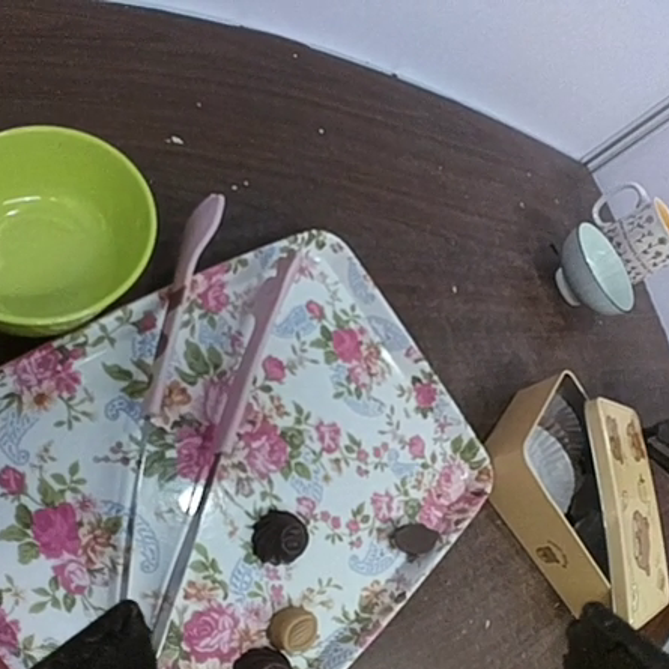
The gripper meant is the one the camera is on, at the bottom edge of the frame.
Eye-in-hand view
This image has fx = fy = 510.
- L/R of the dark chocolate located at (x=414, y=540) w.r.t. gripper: right
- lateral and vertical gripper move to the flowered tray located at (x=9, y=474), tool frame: left: 15.7 centimetres / down: 3.1 centimetres
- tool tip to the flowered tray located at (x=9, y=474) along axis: 8.9 centimetres
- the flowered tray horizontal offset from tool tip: left: 15.7 centimetres
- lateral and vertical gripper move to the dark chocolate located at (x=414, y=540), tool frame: right: 3.2 centimetres / down: 11.9 centimetres
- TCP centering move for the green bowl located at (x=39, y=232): left: 17.1 centimetres / up: 6.3 centimetres
